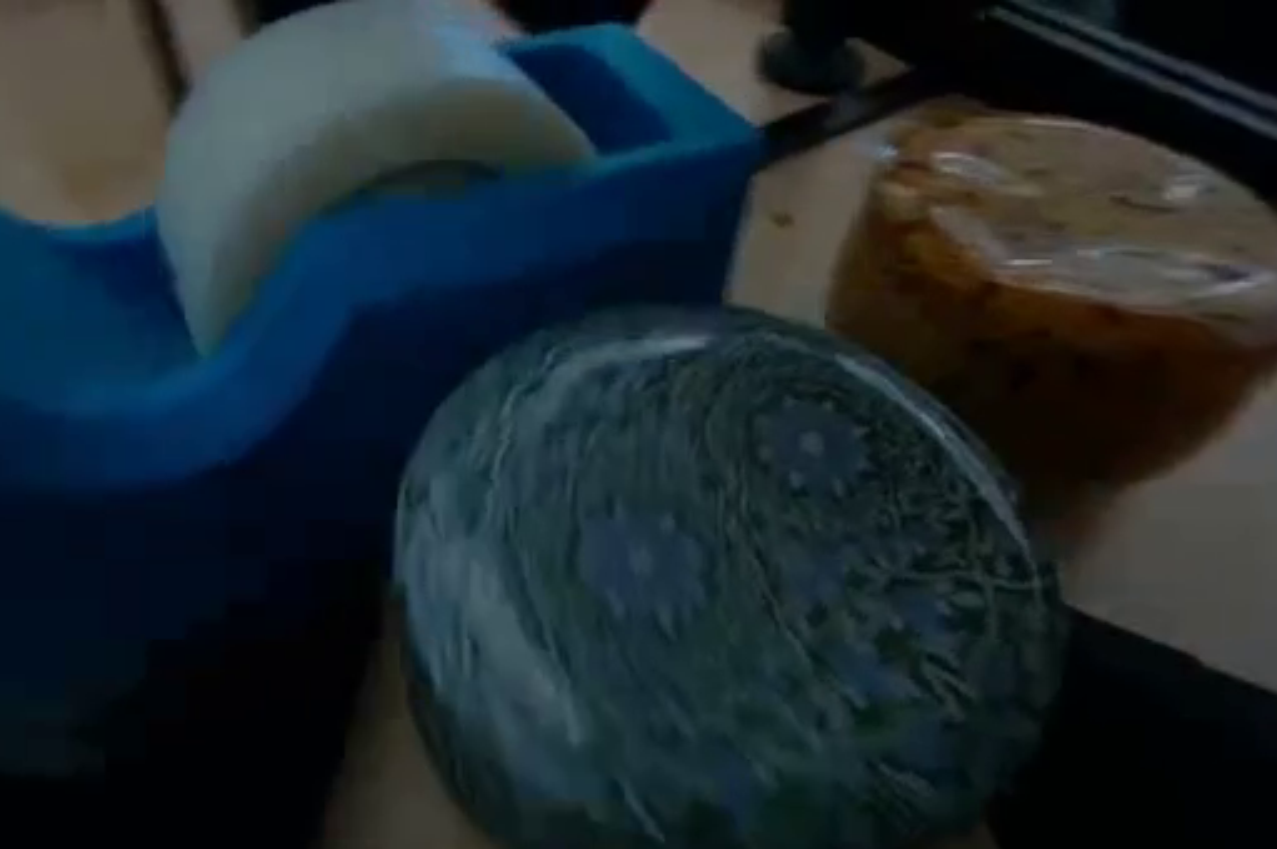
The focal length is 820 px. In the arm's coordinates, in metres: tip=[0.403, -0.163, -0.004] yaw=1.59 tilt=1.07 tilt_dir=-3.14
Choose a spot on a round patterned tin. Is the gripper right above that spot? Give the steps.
Round patterned tin: pixel (720, 588)
Spot straight below the gripper: (630, 591)
Offset right in the picture ~ 0.002 m
Offset up in the picture ~ -0.023 m
Picture right, in the arm's axes = (cos(yaw), sin(yaw)) = (cos(1.59), sin(1.59)) = (-0.019, 1.000)
Picture up, in the arm's axes = (-sin(yaw), cos(yaw)) = (-1.000, -0.019)
Move = offset right * picture right + offset up * picture up = 0.002 * (-0.019, 1.000) + (-0.023) * (-1.000, -0.019) = (0.023, 0.002) m
Target = tip + move = (0.403, -0.163) + (0.023, 0.002) = (0.426, -0.161) m
Distance to move = sqrt(0.023**2 + 0.002**2) = 0.023 m
Lined up (within 0.02 m)? 0.023 >= 0.02, so no
